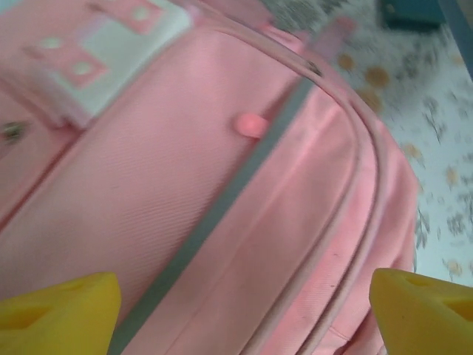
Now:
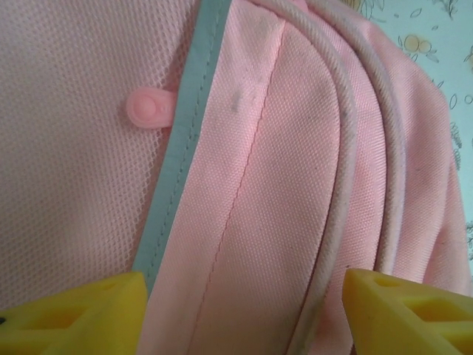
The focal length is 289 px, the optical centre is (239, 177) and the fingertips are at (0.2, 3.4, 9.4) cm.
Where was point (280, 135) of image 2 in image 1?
[319, 159]
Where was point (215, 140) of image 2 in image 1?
[283, 152]
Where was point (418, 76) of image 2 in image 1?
[403, 162]
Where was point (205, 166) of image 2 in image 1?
[274, 165]
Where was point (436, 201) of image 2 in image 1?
[398, 238]
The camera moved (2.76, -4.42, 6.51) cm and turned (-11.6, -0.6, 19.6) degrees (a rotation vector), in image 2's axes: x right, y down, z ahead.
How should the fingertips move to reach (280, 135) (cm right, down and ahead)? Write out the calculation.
In image 1: (319, 159)
Lens distortion: small
Corrected for the turn = (319, 159) rotated by (11.6, 0.6, -19.6) degrees = (304, 72)
Parallax in y = 72 - 135 = -63 px
Pixels from centre = 72 - 177 = -105 px
Depth = (focal length · move down - pixels from centre · move ahead) / parallax = (289 · (-4.42) - (-105) · 6.51) / (-63) = (-1277.38 - (-683.55)) / (-63) = -593.83 / (-63) = 9.4 cm
Right of the camera = (x - centre x) · depth / focal length = (280 - 239) · 9.4 / 289 = 1.3 cm
Down from the camera = (y - centre y) · depth / focal length = (135 - 177) · 9.4 / 289 = -1.4 cm
Offset = (right, down, depth) - fingertips = (1.3, -1.4, 9.4) - (0.2, 3.4, 9.4) = (1.1, -4.8, 0.0) cm
Between the fingers? no
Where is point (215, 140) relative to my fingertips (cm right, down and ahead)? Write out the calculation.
In image 1: (283, 152)
Lens distortion: small
Corrected for the turn = (283, 152) rotated by (11.6, 0.6, -19.6) degrees = (266, 77)
Parallax in y = 77 - 140 = -63 px
Pixels from centre = 77 - 177 = -100 px
Depth = (focal length · move down - pixels from centre · move ahead) / parallax = (289 · (-4.42) - (-100) · 6.51) / (-63) = (-1277.38 - (-651)) / (-63) = -626.38 / (-63) = 9.9 cm
Right of the camera = (x - centre x) · depth / focal length = (215 - 239) · 9.9 / 289 = -0.8 cm
Down from the camera = (y - centre y) · depth / focal length = (140 - 177) · 9.9 / 289 = -1.3 cm
Offset = (right, down, depth) - fingertips = (-0.8, -1.3, 9.9) - (0.2, 3.4, 9.4) = (-1.0, -4.7, 0.5) cm
Between the fingers? no
